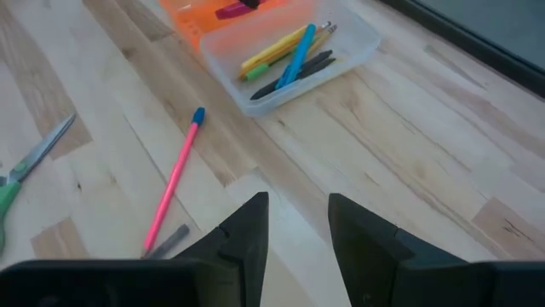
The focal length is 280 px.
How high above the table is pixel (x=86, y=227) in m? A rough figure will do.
0.00 m

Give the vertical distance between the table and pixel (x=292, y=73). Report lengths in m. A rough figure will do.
0.03 m

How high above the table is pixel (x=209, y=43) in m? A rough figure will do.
0.03 m

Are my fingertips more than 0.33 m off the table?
No

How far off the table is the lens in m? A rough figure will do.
0.27 m

